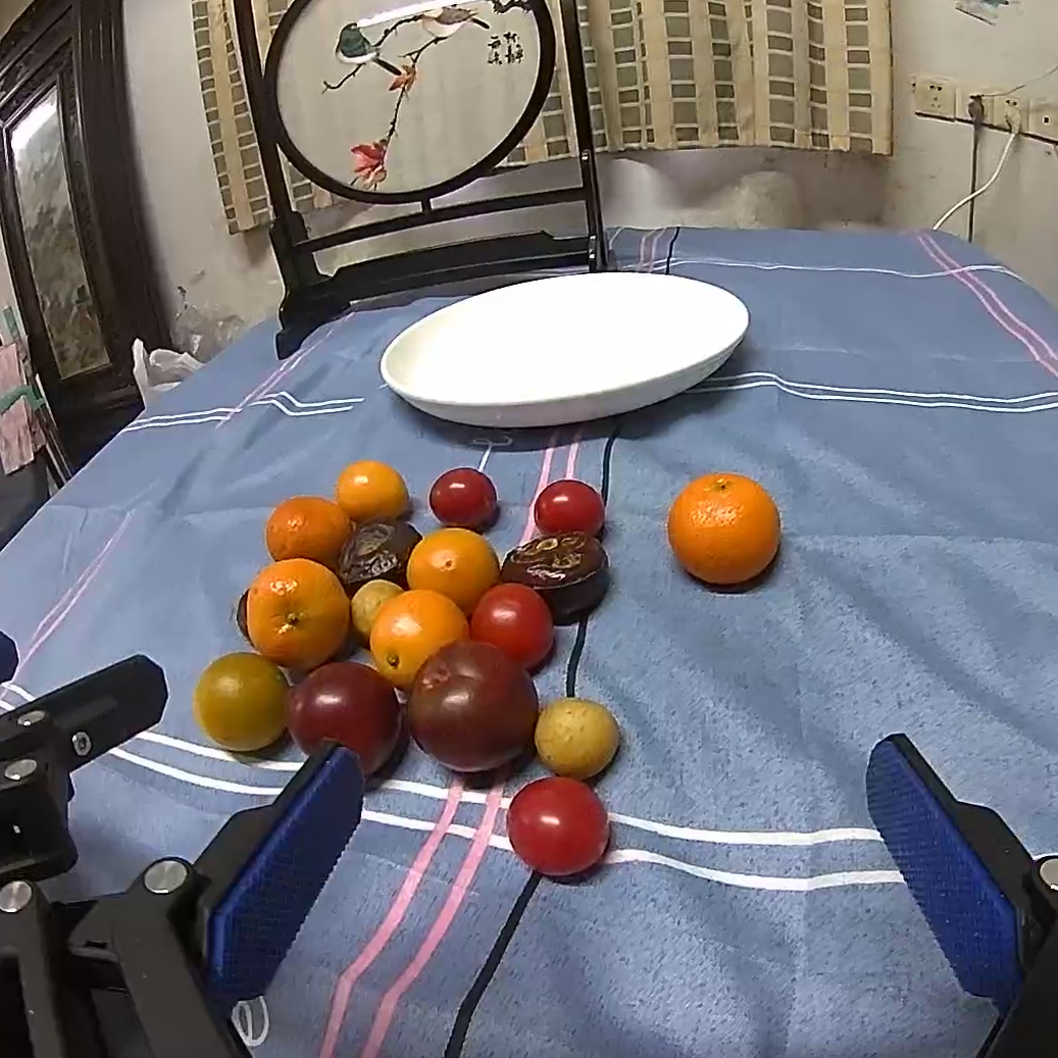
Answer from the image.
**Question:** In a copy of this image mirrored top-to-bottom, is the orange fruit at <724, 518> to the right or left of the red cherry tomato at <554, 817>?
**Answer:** right

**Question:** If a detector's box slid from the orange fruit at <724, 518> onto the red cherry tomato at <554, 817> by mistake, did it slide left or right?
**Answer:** left

